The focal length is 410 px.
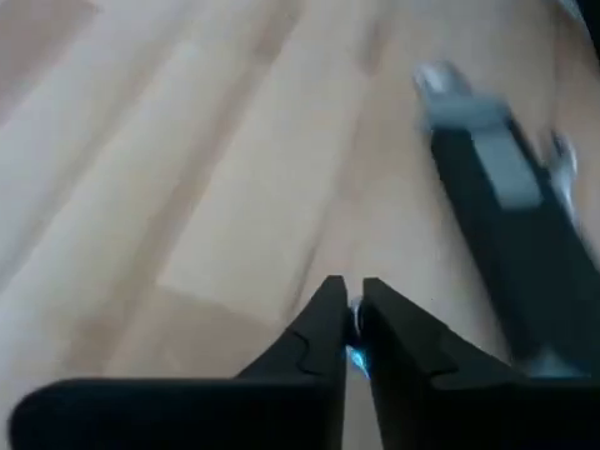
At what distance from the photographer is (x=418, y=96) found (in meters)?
0.16

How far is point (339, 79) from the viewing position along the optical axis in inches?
6.71

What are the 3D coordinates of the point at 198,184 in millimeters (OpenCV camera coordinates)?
(-37, -15, 149)

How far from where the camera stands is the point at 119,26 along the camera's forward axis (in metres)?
0.19

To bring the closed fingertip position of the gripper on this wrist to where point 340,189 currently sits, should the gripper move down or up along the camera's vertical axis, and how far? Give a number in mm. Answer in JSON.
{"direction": "up", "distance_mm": 32}

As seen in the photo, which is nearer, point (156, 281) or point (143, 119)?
point (156, 281)

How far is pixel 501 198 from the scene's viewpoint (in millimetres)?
121

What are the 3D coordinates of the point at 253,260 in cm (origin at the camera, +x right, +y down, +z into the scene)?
(-1.5, 1.2, 13.4)

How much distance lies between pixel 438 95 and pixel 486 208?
0.163 feet

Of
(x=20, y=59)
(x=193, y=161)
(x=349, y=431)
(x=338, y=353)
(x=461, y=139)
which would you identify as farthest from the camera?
(x=20, y=59)

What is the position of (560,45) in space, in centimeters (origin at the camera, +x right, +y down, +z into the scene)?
(11.7, -8.1, 17.6)

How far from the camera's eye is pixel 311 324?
0.247 ft

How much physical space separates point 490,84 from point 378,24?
2.32 inches

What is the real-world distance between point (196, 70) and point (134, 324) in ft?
0.36

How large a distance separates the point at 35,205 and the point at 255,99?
90 millimetres

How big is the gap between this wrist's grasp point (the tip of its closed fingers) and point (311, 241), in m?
0.03

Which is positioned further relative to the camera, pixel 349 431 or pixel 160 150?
pixel 160 150

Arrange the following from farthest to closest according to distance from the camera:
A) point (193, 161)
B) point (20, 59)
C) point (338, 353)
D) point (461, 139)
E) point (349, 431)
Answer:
point (20, 59)
point (193, 161)
point (461, 139)
point (349, 431)
point (338, 353)

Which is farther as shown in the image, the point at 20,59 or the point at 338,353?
the point at 20,59

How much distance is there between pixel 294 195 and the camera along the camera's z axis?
0.14 metres

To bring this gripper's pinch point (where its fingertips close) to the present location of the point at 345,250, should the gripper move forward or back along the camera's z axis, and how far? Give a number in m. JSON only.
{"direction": "forward", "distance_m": 0.027}

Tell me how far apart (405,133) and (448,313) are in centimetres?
7.1

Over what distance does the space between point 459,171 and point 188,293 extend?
9.4 centimetres

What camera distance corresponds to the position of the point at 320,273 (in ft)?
0.43

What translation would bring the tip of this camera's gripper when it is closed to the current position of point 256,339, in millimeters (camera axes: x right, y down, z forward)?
(-28, 15, 14)

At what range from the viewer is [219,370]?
119 mm

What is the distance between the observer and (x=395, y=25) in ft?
0.61
